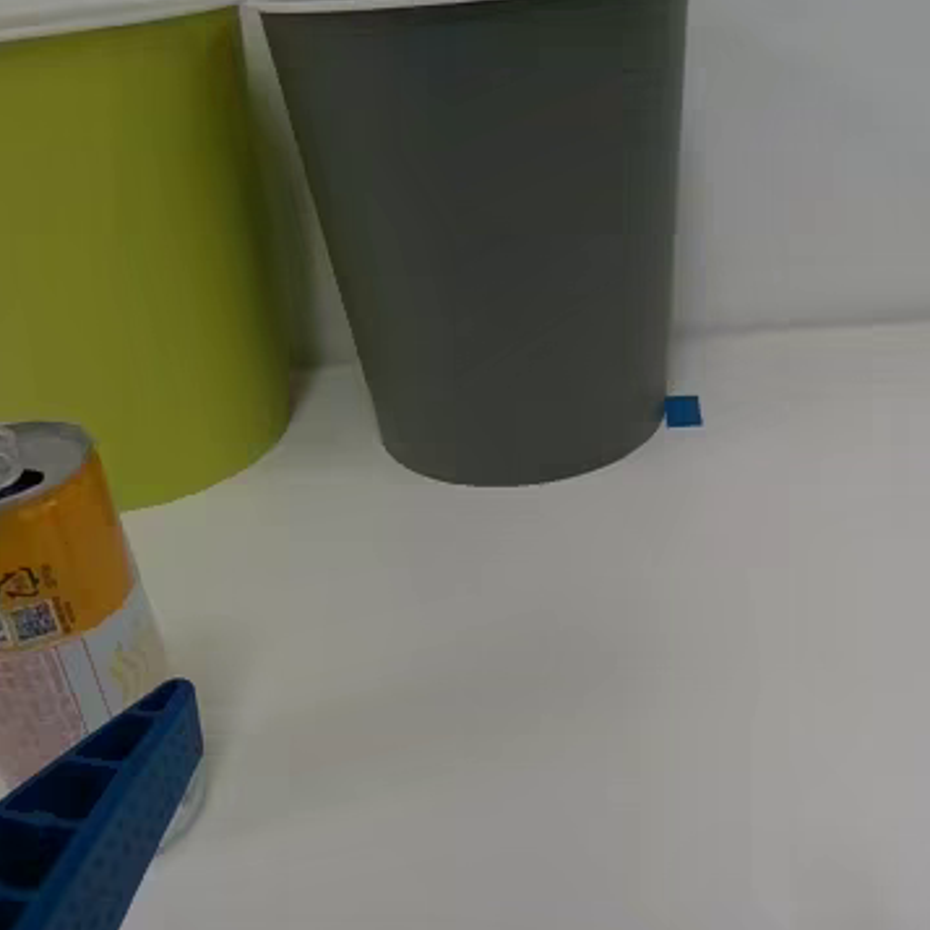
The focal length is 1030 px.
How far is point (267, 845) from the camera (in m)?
0.315
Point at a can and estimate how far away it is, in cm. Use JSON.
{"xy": [53, 618], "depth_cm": 27.1}
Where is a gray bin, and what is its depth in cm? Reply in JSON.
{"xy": [496, 207], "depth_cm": 43.1}
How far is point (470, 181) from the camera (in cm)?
42.4
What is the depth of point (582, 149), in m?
0.428
